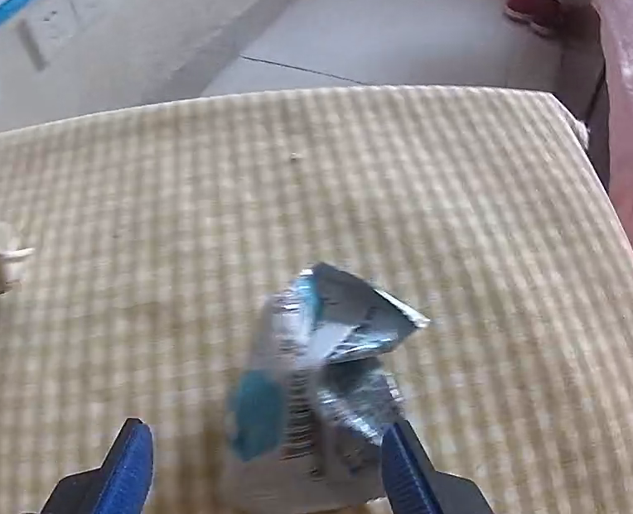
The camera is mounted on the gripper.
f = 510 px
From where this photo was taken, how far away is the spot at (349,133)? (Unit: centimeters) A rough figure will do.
~26 centimeters

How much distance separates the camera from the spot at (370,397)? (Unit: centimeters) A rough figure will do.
~15 centimeters

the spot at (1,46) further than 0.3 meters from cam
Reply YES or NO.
YES

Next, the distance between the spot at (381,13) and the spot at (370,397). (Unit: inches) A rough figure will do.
~52 inches

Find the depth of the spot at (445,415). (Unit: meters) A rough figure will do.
~0.17 meters

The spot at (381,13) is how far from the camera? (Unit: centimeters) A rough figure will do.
~125 centimeters

